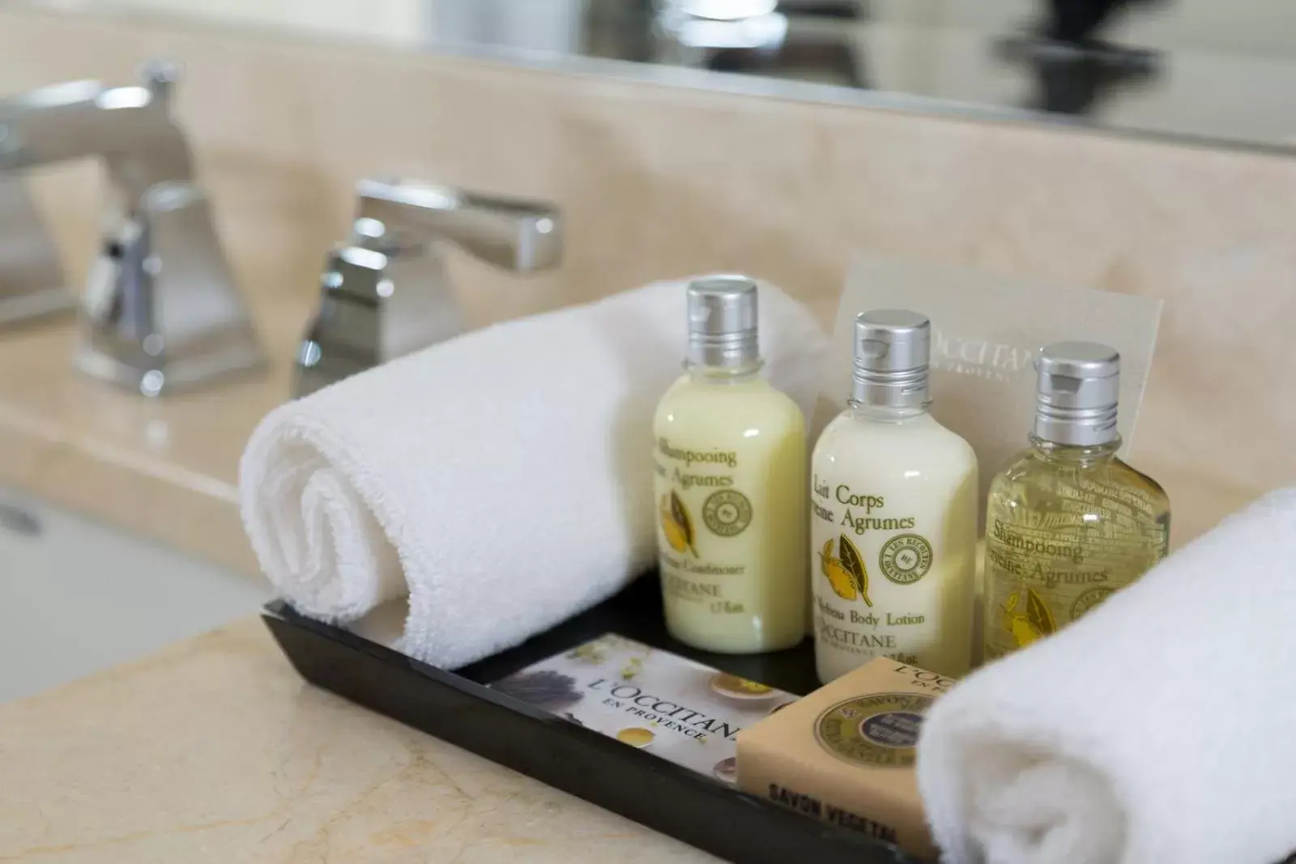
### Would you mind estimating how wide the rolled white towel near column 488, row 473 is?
Just about 0.086 m.

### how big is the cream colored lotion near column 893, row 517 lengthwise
Best guess, 0.093 m.

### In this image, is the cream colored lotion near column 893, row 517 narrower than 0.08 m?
Yes.

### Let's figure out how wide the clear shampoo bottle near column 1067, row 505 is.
Approximately 0.047 m.

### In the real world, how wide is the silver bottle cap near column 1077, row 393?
Somewhere near 0.021 m.

